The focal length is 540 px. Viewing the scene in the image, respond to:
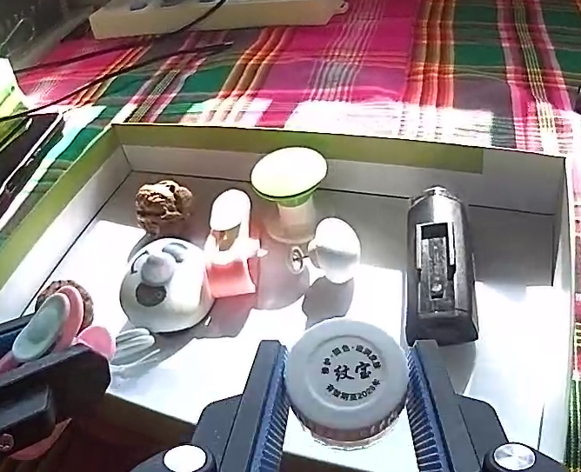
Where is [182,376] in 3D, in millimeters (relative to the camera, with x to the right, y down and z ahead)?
(-44, 56, 207)

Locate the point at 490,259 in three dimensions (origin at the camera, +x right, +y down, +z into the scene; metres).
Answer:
(0.086, 0.010, 0.218)

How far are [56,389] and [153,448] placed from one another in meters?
0.073

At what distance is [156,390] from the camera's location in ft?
0.671

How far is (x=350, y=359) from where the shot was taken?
11.2 cm

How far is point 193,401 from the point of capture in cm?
19.9

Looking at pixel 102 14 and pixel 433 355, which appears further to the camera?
pixel 102 14

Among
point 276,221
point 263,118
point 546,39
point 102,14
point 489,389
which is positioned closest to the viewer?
point 489,389

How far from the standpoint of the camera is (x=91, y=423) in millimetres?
200

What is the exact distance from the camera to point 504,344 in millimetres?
188

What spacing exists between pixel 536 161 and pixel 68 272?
23.3 cm

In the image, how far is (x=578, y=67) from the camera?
32.2 cm

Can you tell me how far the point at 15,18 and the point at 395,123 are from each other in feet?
1.602

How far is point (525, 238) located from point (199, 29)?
14.19 inches

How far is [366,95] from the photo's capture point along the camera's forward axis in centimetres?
32.7

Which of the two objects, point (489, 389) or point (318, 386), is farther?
point (489, 389)

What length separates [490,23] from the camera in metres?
0.386
